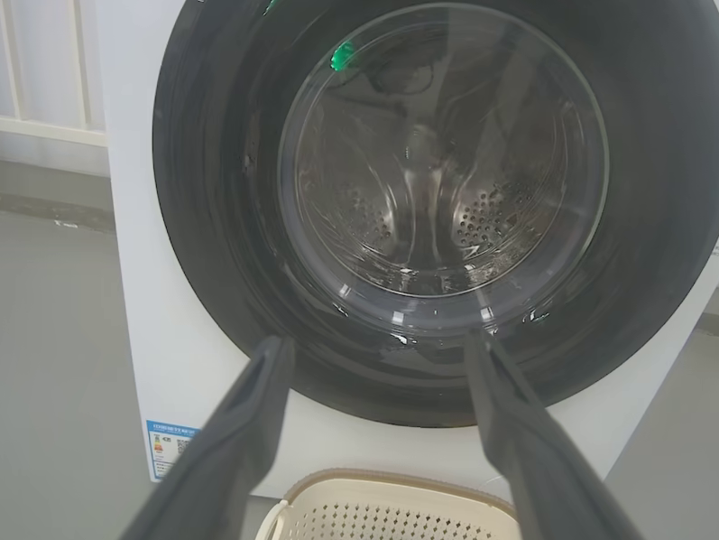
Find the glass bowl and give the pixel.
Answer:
(437, 158)

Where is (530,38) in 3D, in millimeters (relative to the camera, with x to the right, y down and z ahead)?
(132, -179, 332)

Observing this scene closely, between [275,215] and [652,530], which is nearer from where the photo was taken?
[275,215]

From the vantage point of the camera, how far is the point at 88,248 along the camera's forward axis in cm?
107.6

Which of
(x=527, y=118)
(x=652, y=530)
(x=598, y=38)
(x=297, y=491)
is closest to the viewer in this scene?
(x=598, y=38)

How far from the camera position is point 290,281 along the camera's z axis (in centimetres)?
43.0

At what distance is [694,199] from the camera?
1.108 feet

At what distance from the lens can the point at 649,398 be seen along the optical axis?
0.468 meters

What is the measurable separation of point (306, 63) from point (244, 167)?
9.8 cm

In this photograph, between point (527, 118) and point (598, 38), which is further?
point (527, 118)

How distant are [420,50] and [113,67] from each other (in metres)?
0.244

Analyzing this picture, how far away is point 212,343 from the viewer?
47.4 cm

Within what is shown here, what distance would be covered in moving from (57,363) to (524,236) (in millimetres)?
759

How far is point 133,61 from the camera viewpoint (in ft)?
1.155

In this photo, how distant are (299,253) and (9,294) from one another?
0.770m

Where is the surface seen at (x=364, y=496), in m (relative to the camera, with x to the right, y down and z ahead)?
(0.005, 0.259, 0.512)

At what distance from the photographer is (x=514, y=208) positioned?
42.3 centimetres

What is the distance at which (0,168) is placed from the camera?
1.201 meters
